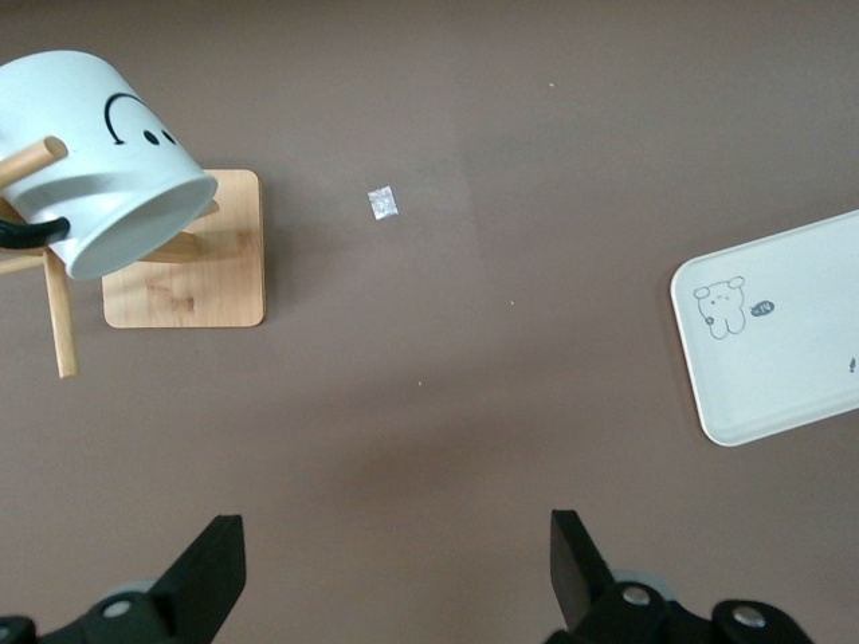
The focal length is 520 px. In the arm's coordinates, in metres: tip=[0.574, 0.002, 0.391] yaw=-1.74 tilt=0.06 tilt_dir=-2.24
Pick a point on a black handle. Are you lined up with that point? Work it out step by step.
Black handle: at (16, 235)
Where the gripper would land: (406, 344)
Error right in the picture ≈ -0.167 m
Error up in the picture ≈ 0.099 m
Picture right, in the arm's axes = (cos(yaw), sin(yaw)) = (cos(-1.74), sin(-1.74)) = (-0.168, -0.986)
Picture up, in the arm's axes = (-sin(yaw), cos(yaw)) = (0.986, -0.168)
Move = error right × picture right + error up × picture up = -0.167 × (-0.168, -0.986) + 0.099 × (0.986, -0.168) = (0.126, 0.148) m
Target = tip + move = (0.574, 0.002) + (0.126, 0.148) = (0.700, 0.150) m
Length of the move = √(0.126² + 0.148²) = 0.194 m
Lined up (within 0.02 m)? 0.194 ≥ 0.02, so no
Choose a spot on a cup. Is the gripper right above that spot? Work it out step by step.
Cup: at (126, 188)
Where the gripper would land: (406, 344)
Error right in the picture ≈ -0.129 m
Error up in the picture ≈ 0.122 m
Picture right, in the arm's axes = (cos(yaw), sin(yaw)) = (cos(-1.74), sin(-1.74)) = (-0.168, -0.986)
Picture up, in the arm's axes = (-sin(yaw), cos(yaw)) = (0.986, -0.168)
Move = error right × picture right + error up × picture up = -0.129 × (-0.168, -0.986) + 0.122 × (0.986, -0.168) = (0.142, 0.107) m
Target = tip + move = (0.574, 0.002) + (0.142, 0.107) = (0.716, 0.109) m
Length of the move = √(0.142² + 0.107²) = 0.178 m
Lined up (within 0.02 m)? 0.178 ≥ 0.02, so no
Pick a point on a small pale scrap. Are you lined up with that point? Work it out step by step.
Small pale scrap: at (383, 201)
Where the gripper would land: (406, 344)
Error right in the picture ≈ -0.020 m
Error up in the picture ≈ 0.150 m
Picture right, in the arm's axes = (cos(yaw), sin(yaw)) = (cos(-1.74), sin(-1.74)) = (-0.168, -0.986)
Picture up, in the arm's axes = (-sin(yaw), cos(yaw)) = (0.986, -0.168)
Move = error right × picture right + error up × picture up = -0.020 × (-0.168, -0.986) + 0.150 × (0.986, -0.168) = (0.151, -0.005) m
Target = tip + move = (0.574, 0.002) + (0.151, -0.005) = (0.725, -0.003) m
Length of the move = √(0.151² + (-0.005)²) = 0.151 m
Lined up (within 0.02 m)? 0.151 ≥ 0.02, so no
